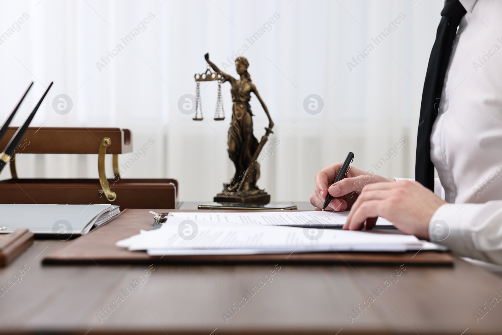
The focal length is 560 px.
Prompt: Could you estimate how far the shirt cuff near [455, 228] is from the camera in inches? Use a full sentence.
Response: The camera is separated from the shirt cuff near [455, 228] by 29.4 inches.

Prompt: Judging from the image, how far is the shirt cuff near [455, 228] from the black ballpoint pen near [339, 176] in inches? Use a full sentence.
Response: The shirt cuff near [455, 228] and the black ballpoint pen near [339, 176] sit about 11.5 inches from each other.

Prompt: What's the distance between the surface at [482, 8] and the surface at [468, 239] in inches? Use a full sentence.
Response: As the crow flies, the surface at [482, 8] to the surface at [468, 239] is 18.5 inches.

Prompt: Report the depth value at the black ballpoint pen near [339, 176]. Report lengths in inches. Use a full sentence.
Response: The z-distance from the camera to the black ballpoint pen near [339, 176] is 39.7 inches.

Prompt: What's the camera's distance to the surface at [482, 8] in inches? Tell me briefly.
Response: The surface at [482, 8] sits 39.2 inches from the camera.

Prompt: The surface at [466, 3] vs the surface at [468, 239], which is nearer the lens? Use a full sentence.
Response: Of the surface at [466, 3] and the surface at [468, 239], the one in front from the camera's view is the surface at [468, 239].

